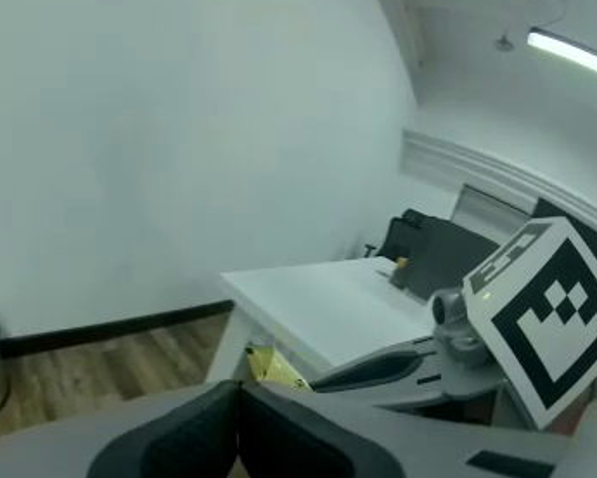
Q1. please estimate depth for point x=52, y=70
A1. 0.46 meters

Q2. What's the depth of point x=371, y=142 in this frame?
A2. 2.45 meters

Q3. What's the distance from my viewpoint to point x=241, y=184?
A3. 1.30 meters

